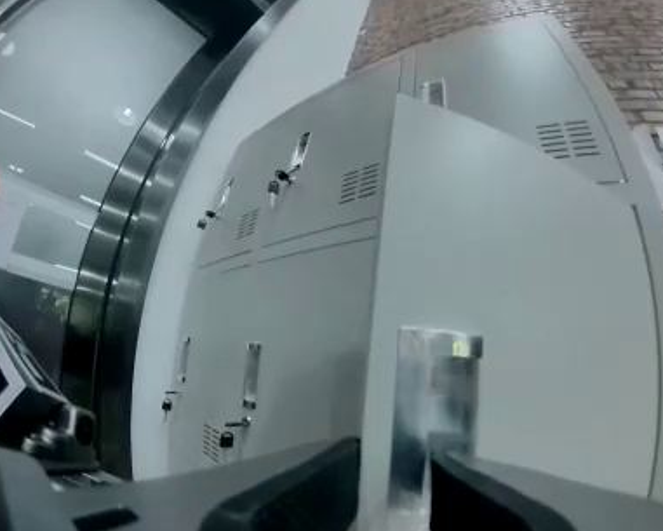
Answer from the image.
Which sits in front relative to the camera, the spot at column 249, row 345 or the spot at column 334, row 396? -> The spot at column 334, row 396
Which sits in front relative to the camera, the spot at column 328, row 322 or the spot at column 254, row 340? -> The spot at column 328, row 322
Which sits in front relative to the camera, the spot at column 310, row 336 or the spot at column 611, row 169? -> The spot at column 611, row 169
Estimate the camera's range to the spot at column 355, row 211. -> 38.1 cm
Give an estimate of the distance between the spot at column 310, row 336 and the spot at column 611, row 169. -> 41.7 cm
